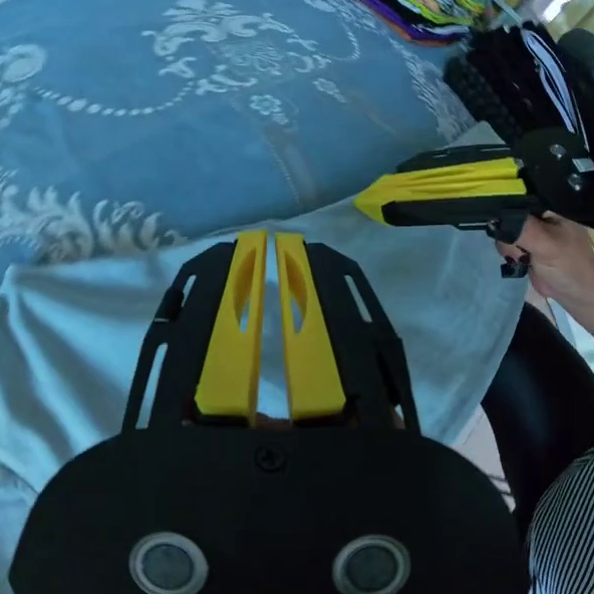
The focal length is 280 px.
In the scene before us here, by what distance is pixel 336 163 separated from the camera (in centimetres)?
42.1

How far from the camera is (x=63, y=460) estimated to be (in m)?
0.209

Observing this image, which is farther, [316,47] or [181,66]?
[316,47]

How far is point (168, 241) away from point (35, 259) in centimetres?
17.6

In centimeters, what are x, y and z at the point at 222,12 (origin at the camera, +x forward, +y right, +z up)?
(41.0, -15.9, 63.6)

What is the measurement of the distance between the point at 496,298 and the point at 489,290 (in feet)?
0.076

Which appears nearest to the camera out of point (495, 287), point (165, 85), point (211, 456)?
point (211, 456)

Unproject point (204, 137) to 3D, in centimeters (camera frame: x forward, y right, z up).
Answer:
(35.1, -13.4, 22.8)

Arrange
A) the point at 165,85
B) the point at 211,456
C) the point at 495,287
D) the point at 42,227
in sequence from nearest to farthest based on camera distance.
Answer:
the point at 211,456 < the point at 42,227 < the point at 165,85 < the point at 495,287

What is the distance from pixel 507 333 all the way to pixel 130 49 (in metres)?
0.861

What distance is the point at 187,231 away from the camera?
12.74 inches

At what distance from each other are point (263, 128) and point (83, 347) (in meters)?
0.391

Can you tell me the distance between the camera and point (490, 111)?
590 mm

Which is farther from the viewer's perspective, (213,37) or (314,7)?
(314,7)

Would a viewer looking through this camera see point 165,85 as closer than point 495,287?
Yes

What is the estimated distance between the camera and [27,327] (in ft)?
0.681

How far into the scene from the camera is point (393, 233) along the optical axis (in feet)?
1.228

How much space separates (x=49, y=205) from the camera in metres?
0.260

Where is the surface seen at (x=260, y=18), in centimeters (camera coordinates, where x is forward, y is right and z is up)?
(44.5, -7.2, 64.1)

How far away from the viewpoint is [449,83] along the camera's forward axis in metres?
0.633

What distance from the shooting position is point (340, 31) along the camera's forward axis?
532mm

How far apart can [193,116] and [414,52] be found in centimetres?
78.6

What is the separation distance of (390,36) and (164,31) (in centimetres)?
69.5
